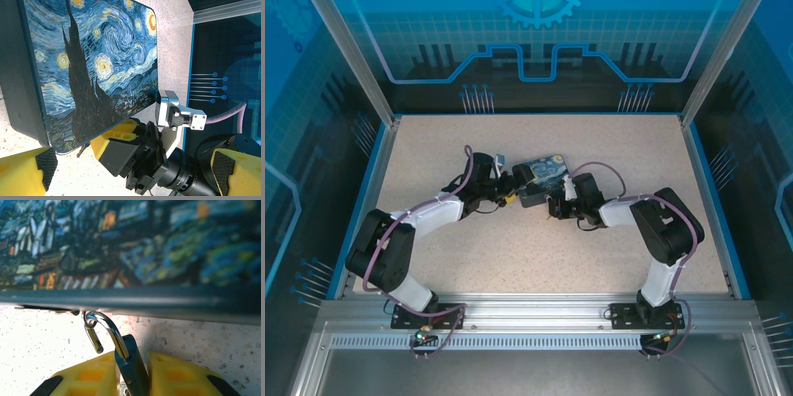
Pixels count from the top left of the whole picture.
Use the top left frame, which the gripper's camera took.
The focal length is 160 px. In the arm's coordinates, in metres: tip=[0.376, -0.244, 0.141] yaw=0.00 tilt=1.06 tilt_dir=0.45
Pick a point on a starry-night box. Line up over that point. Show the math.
Starry-night box: pixel (102, 61)
Where the gripper would land: (73, 139)
Offset right in the image ≈ 0.030 m
Offset up in the image ≈ 0.062 m
Image right, in the arm's axes = (cos(yaw), sin(yaw)) = (cos(0.00), sin(0.00)) = (1.000, 0.000)
Image up, in the arm's axes = (-sin(yaw), cos(yaw)) = (0.000, 1.000)
Move = offset right * image right + offset up * image up = 0.030 * (1.000, 0.000) + 0.062 * (0.000, 1.000) = (0.030, 0.062) m
Target = tip + move = (0.376, -0.244) + (0.030, 0.062) = (0.406, -0.182) m
Length of the move = sqrt(0.030^2 + 0.062^2) = 0.069 m
Lined up to begin with (within 0.02 m)? 0.069 >= 0.02, so no
